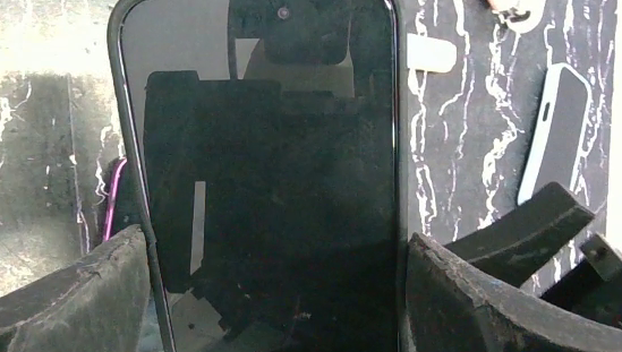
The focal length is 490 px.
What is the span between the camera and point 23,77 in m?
0.216

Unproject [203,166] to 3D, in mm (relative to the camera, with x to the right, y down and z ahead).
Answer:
(-29, -2, 129)

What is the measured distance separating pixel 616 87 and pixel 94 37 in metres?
0.598

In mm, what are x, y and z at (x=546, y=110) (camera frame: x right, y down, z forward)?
(225, -63, 480)

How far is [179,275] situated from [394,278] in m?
0.061

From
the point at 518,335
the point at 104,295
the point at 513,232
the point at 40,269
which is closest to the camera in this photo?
the point at 518,335

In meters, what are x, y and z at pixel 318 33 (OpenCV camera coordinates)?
(0.002, -0.035, 0.122)

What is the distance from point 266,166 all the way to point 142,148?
0.109ft

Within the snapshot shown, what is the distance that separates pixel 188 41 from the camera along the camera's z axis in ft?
0.395

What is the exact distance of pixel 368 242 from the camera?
0.137 metres

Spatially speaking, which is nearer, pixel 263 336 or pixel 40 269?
pixel 263 336

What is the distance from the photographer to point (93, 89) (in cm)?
23.5

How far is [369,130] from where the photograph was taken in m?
0.129

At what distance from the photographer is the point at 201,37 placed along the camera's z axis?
0.120 metres

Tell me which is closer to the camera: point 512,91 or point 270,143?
point 270,143

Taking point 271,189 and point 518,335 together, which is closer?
point 518,335

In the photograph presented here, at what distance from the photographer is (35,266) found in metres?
0.224

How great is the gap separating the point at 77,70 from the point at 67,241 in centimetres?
8.3

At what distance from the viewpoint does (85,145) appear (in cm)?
23.4

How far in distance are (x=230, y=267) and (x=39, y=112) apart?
14.4cm

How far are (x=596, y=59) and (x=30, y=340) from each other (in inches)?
24.24

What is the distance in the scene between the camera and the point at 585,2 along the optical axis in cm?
52.7

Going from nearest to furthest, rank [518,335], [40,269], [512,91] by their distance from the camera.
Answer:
[518,335]
[40,269]
[512,91]
